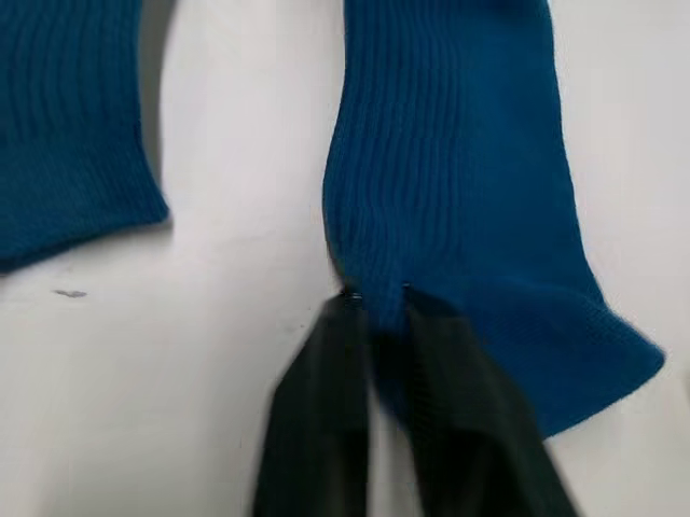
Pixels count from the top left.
direct distance point (295, 212)–point (619, 363) (cm):
8.6
direct distance point (81, 217)–point (290, 92) (cm):
5.7
direct distance point (465, 332)–point (515, 187) (cm):
6.2
depth of point (81, 217) (cm):
8.4
depth reading for point (500, 84) (cm):
12.9
depth reading for point (295, 212) (cm):
9.9
